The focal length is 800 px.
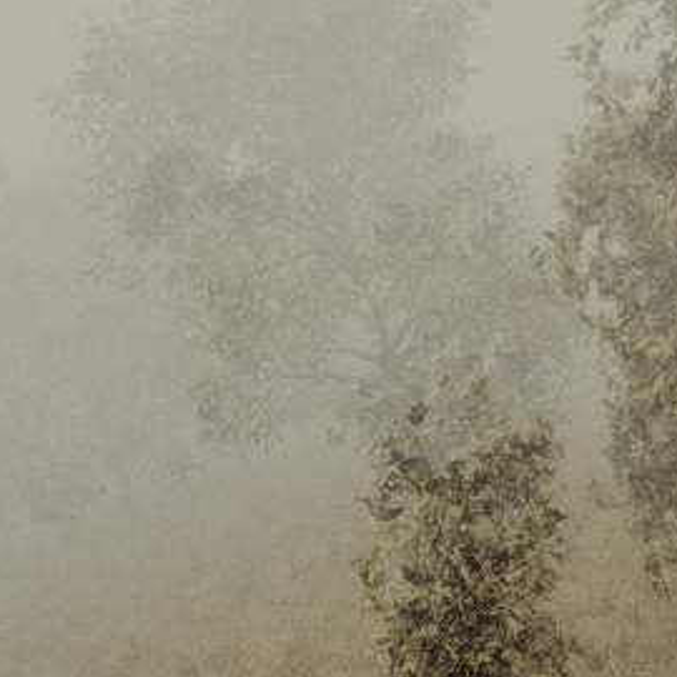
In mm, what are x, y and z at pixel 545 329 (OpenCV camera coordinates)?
(4958, -319, 19007)

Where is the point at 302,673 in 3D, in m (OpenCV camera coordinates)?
(-0.49, 5.03, 13.67)

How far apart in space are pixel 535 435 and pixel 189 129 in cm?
1286

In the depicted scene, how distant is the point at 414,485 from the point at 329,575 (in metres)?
10.4

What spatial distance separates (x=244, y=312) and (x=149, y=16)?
913 centimetres

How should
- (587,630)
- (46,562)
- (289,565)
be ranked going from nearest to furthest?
(587,630), (289,565), (46,562)

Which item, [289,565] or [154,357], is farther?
[154,357]

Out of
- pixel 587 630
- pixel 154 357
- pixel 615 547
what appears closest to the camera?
pixel 587 630

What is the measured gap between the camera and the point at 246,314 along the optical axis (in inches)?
713

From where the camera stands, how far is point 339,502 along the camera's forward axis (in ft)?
80.7

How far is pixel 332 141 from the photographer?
23296 mm

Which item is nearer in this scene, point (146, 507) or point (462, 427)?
point (462, 427)

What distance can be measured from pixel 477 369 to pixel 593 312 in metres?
23.9

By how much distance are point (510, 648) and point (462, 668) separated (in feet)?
5.07

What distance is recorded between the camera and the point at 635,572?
1265 cm

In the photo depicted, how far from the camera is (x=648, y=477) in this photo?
31.4 ft

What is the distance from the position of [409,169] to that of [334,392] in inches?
538

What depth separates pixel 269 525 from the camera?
87.4 ft

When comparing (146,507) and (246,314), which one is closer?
(246,314)

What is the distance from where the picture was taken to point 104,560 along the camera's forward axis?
30035 millimetres
